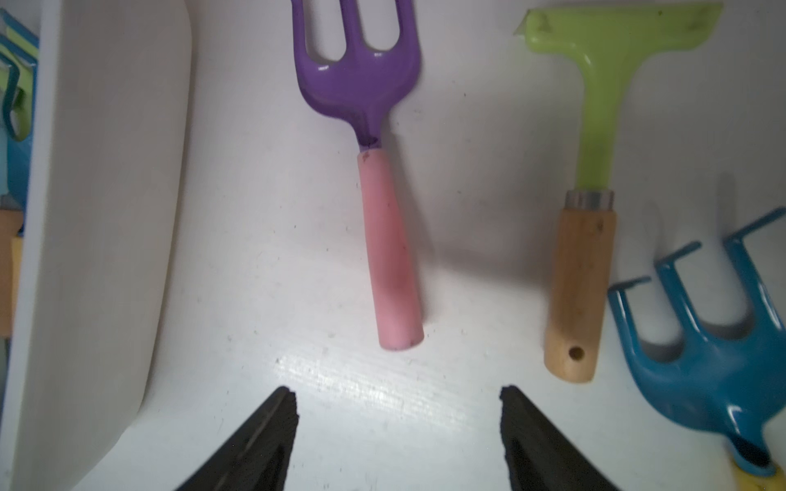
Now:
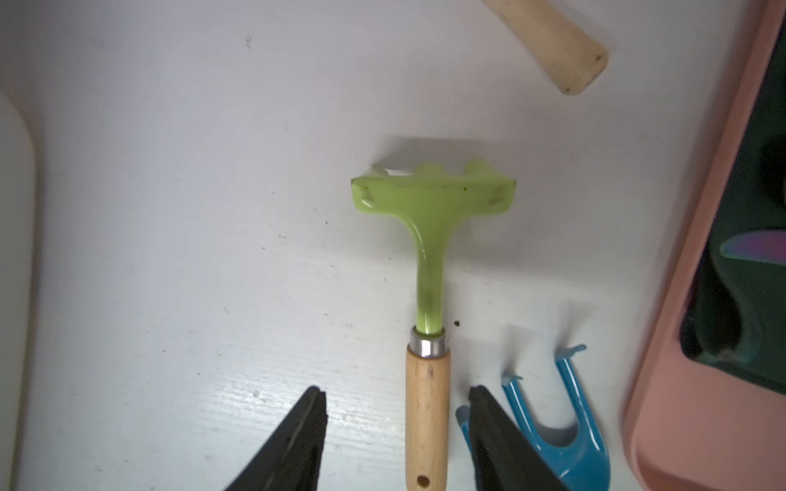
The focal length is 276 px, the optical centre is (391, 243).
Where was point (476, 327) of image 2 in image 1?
[628, 206]
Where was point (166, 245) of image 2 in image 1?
[304, 121]
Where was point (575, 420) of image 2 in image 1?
[748, 313]
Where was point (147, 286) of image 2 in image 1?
[284, 162]
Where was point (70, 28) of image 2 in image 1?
out of view
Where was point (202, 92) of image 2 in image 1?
out of view
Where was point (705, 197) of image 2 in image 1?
out of view
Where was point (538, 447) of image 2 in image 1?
[703, 338]
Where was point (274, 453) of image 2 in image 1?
on the gripper
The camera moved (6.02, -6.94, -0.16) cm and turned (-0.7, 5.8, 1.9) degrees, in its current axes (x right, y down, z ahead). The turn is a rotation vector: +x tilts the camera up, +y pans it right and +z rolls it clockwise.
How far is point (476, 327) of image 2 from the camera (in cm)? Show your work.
Match in image 1: (628, 206)
Lens distortion: small
With the camera's turn undone = (628, 206) rotated by (0.7, -5.8, -1.9) degrees = (582, 199)
Shift in y = 199 − 327 = -128 px
Pixels from centre = 199 − 243 = -44 px
Depth = (focal length × move down − pixels from centre × move ahead) ÷ shift = (276 × (-6.94) − (-44) × (-0.16)) ÷ (-128) = (-1915.44 − 7.04) ÷ (-128) = -1922.48 ÷ (-128) = 15.0 cm
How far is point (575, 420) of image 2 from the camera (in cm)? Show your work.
Match in image 1: (748, 313)
Lens distortion: small, but non-square pixels can throw off triangulation
Depth by eye ≈ 16.0 cm
